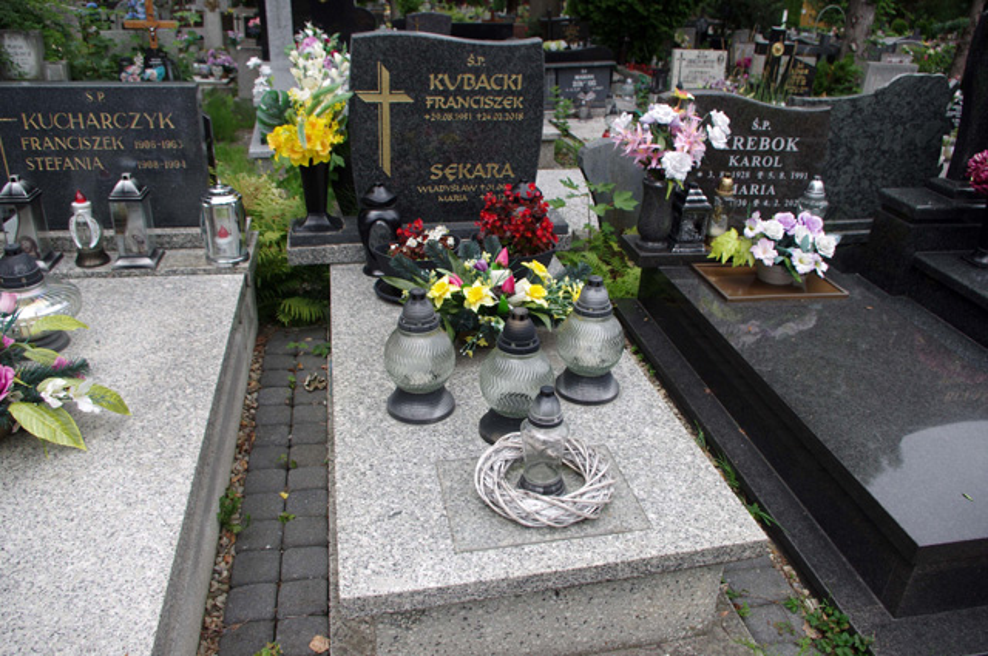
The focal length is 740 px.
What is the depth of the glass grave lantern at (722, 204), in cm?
290.6
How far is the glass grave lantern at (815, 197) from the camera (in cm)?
322.5
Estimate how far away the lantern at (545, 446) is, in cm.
163.5
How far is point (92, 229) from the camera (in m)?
2.531
